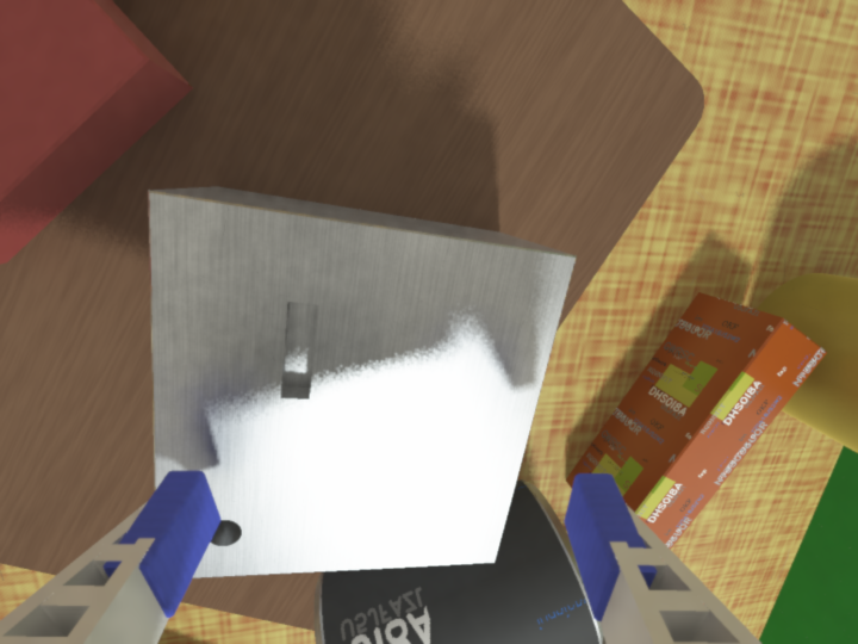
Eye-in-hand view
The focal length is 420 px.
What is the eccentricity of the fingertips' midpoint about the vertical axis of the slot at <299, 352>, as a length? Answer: 3.9 cm
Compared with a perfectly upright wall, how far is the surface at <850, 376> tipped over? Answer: 2°
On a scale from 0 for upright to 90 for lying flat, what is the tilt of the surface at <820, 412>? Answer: 2°
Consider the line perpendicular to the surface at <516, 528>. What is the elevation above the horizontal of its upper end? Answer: 13°
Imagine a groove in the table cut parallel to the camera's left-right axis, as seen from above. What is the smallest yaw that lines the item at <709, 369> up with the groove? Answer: 59°
